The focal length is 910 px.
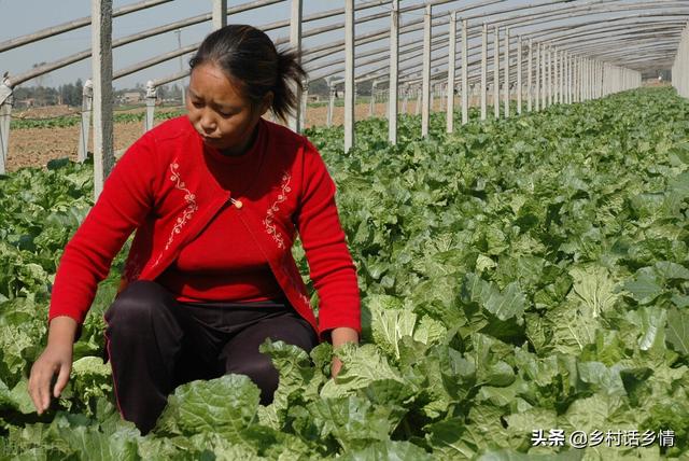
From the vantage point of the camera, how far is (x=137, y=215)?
10.0 ft

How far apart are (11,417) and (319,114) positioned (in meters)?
49.8

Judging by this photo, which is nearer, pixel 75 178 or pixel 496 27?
pixel 75 178

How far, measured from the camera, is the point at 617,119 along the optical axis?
17703 mm

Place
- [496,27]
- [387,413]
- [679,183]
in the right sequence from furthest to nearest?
[496,27]
[679,183]
[387,413]

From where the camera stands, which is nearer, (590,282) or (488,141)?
(590,282)

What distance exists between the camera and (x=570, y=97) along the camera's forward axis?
43.1 metres

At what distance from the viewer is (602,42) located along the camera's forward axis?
134ft

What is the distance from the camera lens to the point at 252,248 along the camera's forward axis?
3211 mm

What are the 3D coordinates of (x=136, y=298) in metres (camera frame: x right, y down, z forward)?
(-0.68, 0.22, 2.99)

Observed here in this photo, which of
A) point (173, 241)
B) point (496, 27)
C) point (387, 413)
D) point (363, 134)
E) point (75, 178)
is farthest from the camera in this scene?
point (496, 27)

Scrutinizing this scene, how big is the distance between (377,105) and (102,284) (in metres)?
52.1

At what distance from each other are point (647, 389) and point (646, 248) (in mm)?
1649

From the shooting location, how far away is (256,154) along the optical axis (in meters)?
3.25

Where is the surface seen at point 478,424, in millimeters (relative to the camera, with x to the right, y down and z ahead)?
(365, 529, 2482)

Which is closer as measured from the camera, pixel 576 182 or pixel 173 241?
pixel 173 241

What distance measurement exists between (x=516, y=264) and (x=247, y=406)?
1.98m

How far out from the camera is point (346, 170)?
8898mm

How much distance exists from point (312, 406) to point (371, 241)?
284 centimetres

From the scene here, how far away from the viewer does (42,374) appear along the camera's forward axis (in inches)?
103

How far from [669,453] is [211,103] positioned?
5.55 feet

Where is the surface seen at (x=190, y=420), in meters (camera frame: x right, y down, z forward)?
(-0.45, 0.55, 2.64)

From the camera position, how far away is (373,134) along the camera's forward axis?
61.4 feet
